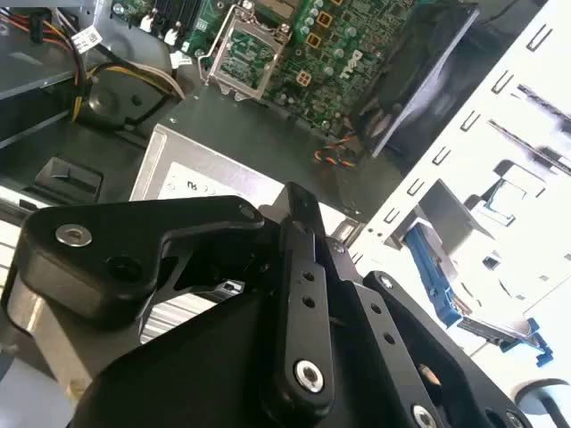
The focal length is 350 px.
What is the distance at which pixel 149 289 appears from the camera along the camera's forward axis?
0.226 ft

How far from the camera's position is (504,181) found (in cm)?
37.7

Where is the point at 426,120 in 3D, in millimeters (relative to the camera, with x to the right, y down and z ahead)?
(80, -52, 199)

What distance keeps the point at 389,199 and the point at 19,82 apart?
0.826ft

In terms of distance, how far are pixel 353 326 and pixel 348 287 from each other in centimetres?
1.3

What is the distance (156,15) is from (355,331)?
30.6 centimetres

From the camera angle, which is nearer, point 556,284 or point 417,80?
point 417,80

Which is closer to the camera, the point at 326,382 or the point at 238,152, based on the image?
the point at 326,382

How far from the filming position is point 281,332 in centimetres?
6.9

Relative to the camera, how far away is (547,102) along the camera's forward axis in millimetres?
335

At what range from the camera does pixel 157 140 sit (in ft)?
0.67

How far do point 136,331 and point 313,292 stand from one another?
0.131ft

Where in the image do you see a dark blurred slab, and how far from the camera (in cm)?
[419, 80], 19.5 cm

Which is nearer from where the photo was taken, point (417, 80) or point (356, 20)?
point (417, 80)

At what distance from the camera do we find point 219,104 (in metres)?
0.28

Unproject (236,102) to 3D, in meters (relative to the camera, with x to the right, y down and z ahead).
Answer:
(-0.042, -0.098, 0.308)

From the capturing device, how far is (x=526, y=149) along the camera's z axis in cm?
36.0

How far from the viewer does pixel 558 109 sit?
338mm
